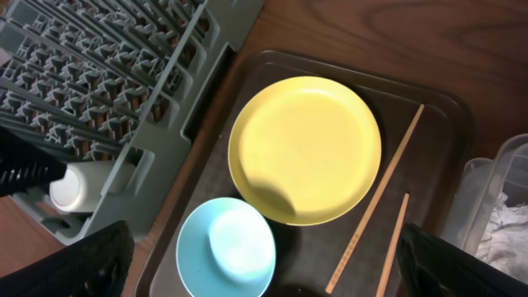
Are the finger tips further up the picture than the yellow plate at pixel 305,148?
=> no
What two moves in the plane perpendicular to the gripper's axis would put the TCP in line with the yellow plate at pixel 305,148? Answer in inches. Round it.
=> right: 2 in, down: 3 in
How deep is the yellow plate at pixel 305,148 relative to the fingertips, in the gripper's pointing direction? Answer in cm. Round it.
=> 24 cm
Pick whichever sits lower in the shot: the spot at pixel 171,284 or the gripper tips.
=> the spot at pixel 171,284
